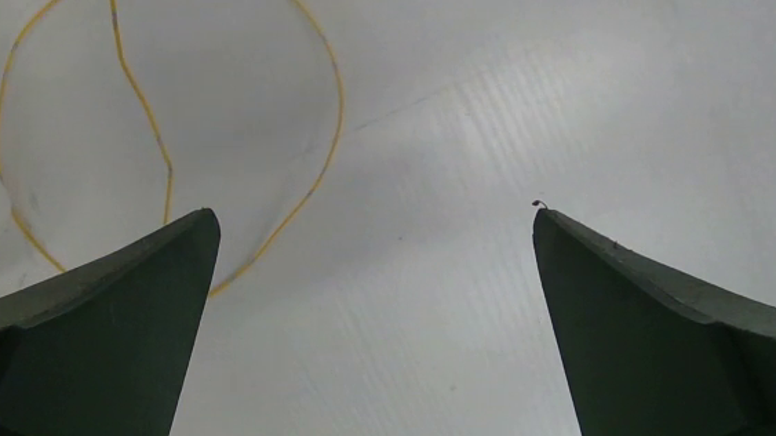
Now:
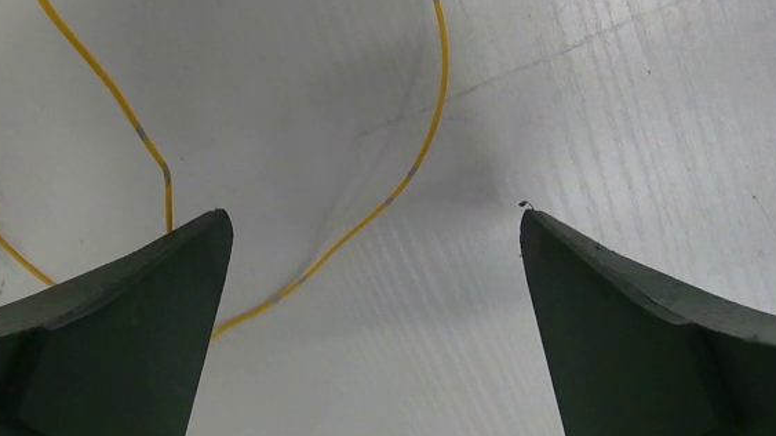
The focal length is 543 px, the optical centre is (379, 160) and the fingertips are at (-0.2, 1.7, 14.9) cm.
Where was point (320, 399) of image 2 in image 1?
[262, 362]
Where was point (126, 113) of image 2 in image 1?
[151, 125]
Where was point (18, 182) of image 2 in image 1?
[53, 194]
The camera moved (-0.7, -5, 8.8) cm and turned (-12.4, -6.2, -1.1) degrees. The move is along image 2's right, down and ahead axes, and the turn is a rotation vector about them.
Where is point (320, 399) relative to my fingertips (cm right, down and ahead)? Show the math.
Match in image 1: (262, 362)
Lens distortion: small
Corrected for the turn = (262, 362) rotated by (12.4, 6.2, 1.1) degrees = (325, 233)
Disparity in y = 233 − 399 = -166 px
Pixels from centre = 233 − 160 = 73 px
Depth = (focal length × move down − pixels from centre × move ahead) / disparity = (543 × (-5) − 73 × 8.8) / (-166) = (-2715 − 642.4) / (-166) = -3357.4 / (-166) = 20.2 cm
Right of the camera = (x − centre x) × depth / focal length = (320 − 379) × 20.2 / 543 = -2.2 cm
Down from the camera = (y − centre y) × depth / focal length = (399 − 160) × 20.2 / 543 = 8.9 cm
Offset = (right, down, depth) − fingertips = (-2.2, 8.9, 20.2) − (-0.2, 1.7, 14.9) = (-2.0, 7.2, 5.3) cm
Would closing now pinch that exact spot? no
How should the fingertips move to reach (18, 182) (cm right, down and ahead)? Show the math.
Match in image 1: (53, 194)
Lens distortion: small
Corrected for the turn = (53, 194) rotated by (12.4, 6.2, 1.1) degrees = (126, 72)
Disparity in y = 72 − 182 = -110 px
Pixels from centre = 72 − 160 = -88 px
Depth = (focal length × move down − pixels from centre × move ahead) / disparity = (543 × (-5) − (-88) × 8.8) / (-110) = (-2715 − (-774.4)) / (-110) = -1940.6 / (-110) = 17.6 cm
Right of the camera = (x − centre x) × depth / focal length = (18 − 379) × 17.6 / 543 = -11.7 cm
Down from the camera = (y − centre y) × depth / focal length = (182 − 160) × 17.6 / 543 = 0.7 cm
Offset = (right, down, depth) − fingertips = (-11.7, 0.7, 17.6) − (-0.2, 1.7, 14.9) = (-11.5, -1.0, 2.7) cm
Would closing now pinch that exact spot? no
